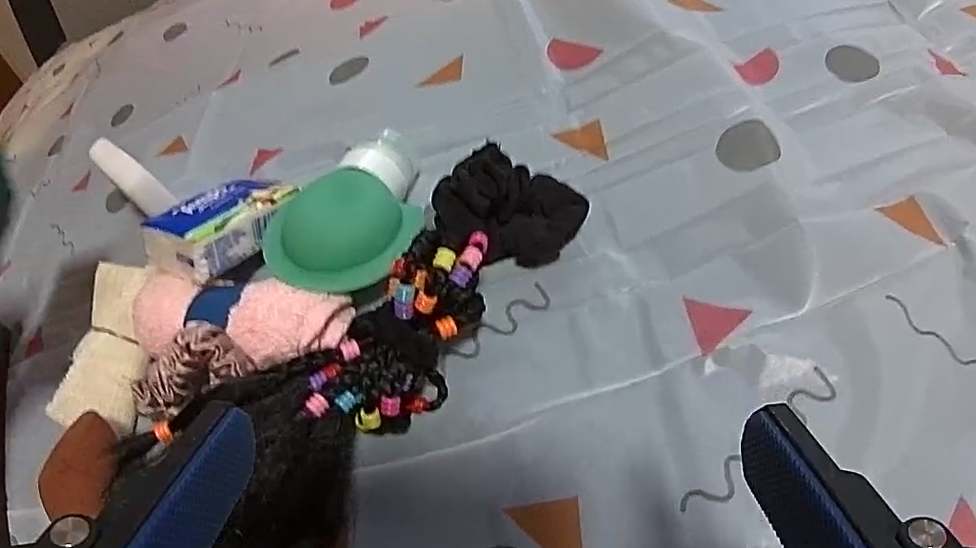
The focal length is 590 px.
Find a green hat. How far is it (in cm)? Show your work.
Pixel: (339, 233)
Opposite edges: (300, 286), (378, 178)
Apparent size = sqrt((378 - 300)^2 + (286 - 178)^2) = 133 px
True size: about 5.9 cm
Distance = focal length * true size / apparent size = 590 * 5.9 / 133 = 26.2 cm
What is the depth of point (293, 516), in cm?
18.0
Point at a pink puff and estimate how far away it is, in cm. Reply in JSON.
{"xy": [165, 298], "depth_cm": 24.9}
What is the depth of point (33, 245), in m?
0.394
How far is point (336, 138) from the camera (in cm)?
34.3
